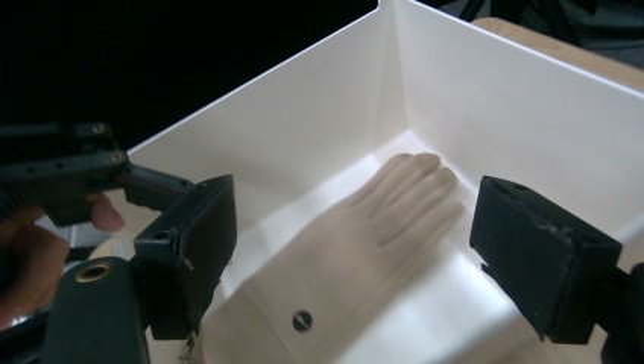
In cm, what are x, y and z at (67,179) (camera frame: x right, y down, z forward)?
(-11.3, -0.1, 14.5)

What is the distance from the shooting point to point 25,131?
15.1cm

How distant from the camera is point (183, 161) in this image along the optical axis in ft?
0.845

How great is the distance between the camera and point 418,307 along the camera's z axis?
0.246 metres

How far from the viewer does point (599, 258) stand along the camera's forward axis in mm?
62

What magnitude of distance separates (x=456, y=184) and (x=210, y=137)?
0.201 meters

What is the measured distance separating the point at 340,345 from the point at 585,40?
147.8cm

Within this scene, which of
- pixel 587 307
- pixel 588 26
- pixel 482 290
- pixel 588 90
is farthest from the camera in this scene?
pixel 588 26

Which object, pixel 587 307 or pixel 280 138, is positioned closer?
pixel 587 307

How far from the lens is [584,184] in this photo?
186mm

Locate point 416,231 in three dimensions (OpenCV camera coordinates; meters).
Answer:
(0.074, 0.038, 0.255)

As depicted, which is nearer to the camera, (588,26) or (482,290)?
(482,290)

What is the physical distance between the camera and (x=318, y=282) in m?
0.256

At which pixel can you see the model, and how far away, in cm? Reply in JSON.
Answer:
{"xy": [380, 211], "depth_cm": 27.2}

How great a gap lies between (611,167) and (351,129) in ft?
0.652

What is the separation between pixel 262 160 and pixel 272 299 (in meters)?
0.117

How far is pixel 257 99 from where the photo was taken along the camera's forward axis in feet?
0.836

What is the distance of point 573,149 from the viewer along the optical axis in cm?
18.0
